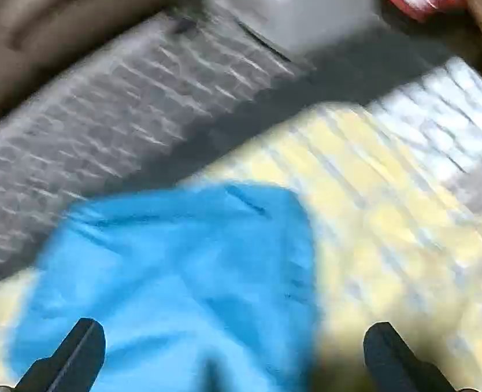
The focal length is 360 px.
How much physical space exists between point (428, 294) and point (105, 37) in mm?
965

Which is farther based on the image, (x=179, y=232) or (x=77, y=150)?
(x=77, y=150)

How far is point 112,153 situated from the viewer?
346 mm

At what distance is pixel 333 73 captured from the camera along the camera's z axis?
32.2 centimetres

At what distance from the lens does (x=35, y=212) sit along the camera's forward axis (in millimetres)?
335

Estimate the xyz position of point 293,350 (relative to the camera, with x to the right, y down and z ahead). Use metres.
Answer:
(0.028, 0.082, 0.175)

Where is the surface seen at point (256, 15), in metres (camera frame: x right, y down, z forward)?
(0.017, -0.187, 0.335)

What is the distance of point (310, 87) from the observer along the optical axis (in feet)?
1.05

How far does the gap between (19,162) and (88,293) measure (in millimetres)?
258

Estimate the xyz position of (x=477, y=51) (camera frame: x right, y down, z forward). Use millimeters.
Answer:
(249, -158, 293)

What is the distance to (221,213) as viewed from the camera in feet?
0.81

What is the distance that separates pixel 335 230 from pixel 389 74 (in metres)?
0.18

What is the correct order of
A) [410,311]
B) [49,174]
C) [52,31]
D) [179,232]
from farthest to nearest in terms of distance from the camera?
[52,31], [49,174], [179,232], [410,311]

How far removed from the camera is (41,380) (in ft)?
0.23

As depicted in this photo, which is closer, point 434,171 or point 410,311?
point 410,311

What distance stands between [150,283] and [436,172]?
0.718 feet

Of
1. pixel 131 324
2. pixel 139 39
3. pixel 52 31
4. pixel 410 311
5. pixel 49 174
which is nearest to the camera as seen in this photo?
pixel 410 311

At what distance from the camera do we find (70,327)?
23.2 centimetres

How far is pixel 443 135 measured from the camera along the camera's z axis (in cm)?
25.1

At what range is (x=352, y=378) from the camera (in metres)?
0.17

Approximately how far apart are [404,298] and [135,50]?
17.99 inches

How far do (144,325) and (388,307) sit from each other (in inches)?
5.95

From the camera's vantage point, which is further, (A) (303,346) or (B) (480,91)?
(B) (480,91)
